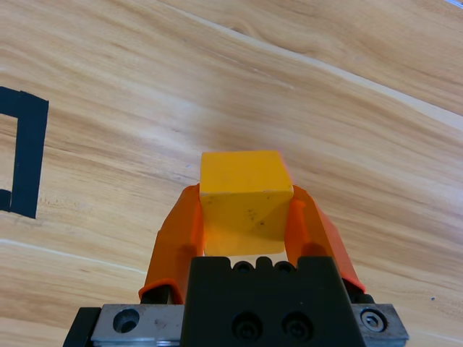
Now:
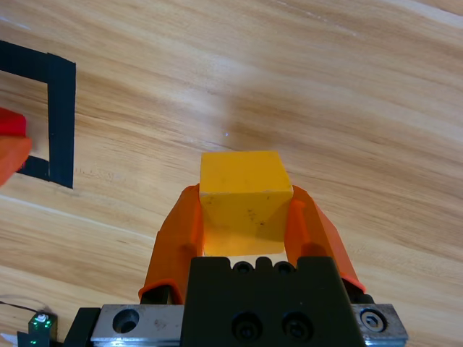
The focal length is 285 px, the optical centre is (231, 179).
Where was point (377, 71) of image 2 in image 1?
[311, 117]
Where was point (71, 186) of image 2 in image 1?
[33, 216]
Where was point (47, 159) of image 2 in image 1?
[10, 190]
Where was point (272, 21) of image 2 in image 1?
[227, 74]
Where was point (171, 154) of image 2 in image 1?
[137, 184]
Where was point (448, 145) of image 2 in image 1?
[369, 175]
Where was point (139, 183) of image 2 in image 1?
[105, 211]
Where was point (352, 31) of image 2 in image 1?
[291, 85]
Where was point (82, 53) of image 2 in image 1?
[55, 93]
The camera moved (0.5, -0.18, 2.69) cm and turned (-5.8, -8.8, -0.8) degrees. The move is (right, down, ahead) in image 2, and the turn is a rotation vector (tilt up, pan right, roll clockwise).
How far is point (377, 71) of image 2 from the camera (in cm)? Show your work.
Match in image 1: (311, 117)
Lens distortion: small
Corrected for the turn = (311, 117) rotated by (5.8, 8.8, 0.8) degrees = (365, 83)
Parallax in x = 365 - 377 = -12 px
Pixels from centre = 365 - 231 = 134 px
Depth = (focal length × move right - pixels from centre × move ahead) / parallax = (285 × 0.5 - 134 × 2.69) / (-12) = (142.5 - 360.46) / (-12) = -217.96 / (-12) = 18.2 cm
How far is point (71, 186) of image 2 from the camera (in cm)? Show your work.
Match in image 1: (33, 216)
Lens distortion: small
Corrected for the turn = (33, 216) rotated by (5.8, 8.8, 0.8) degrees = (93, 183)
Parallax in x = 93 - 71 = 22 px
Pixels from centre = 93 - 231 = -138 px
Depth = (focal length × move right - pixels from centre × move ahead) / parallax = (285 × 0.5 - (-138) × 2.69) / 22 = (142.5 - (-371.22)) / 22 = 513.72 / 22 = 23.4 cm
